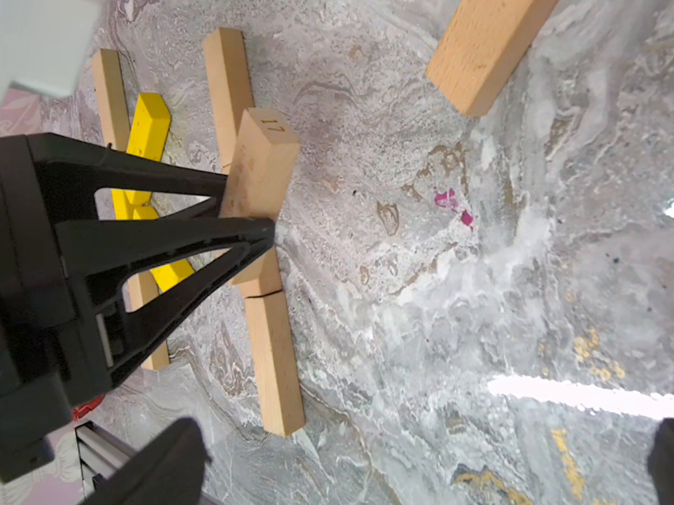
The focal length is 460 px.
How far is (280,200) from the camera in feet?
0.676

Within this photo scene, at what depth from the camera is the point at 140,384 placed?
53.5 centimetres

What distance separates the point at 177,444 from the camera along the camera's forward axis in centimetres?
10.0

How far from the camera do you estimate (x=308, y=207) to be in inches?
10.22

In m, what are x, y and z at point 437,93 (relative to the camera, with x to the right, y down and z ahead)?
(0.041, -0.060, 0.177)

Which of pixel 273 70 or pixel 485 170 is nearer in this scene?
pixel 485 170

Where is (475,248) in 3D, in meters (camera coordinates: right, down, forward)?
(0.056, -0.002, 0.177)

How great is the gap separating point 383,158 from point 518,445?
0.403 feet

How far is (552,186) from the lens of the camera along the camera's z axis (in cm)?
14.7

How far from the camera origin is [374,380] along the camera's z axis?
9.50 inches

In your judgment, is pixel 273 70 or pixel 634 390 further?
pixel 273 70

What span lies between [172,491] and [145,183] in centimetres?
13.2

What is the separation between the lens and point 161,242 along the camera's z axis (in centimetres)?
17.5

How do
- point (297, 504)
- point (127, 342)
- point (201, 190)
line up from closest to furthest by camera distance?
point (127, 342) < point (201, 190) < point (297, 504)

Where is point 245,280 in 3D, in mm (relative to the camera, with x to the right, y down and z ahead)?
(-50, 13, 286)

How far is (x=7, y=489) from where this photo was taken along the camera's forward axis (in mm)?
763

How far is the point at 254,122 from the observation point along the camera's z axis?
190 mm

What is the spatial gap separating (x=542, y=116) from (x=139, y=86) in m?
0.378

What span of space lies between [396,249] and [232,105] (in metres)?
0.136

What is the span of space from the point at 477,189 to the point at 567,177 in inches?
1.43

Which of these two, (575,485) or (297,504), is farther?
(297,504)

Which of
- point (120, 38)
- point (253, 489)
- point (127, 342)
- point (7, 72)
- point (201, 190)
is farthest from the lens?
point (120, 38)

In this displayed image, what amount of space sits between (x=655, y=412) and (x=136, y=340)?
183mm
